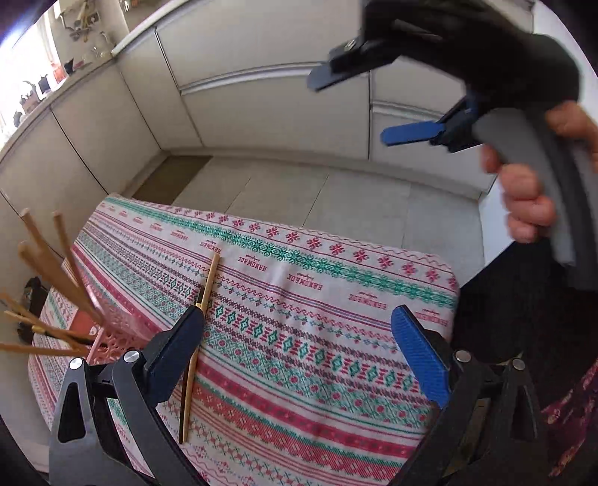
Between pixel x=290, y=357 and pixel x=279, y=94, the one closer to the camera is pixel x=290, y=357.
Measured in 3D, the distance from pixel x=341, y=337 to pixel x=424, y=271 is 11.9 centimetres.
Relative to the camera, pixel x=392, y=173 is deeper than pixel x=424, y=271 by 50.5 centimetres.
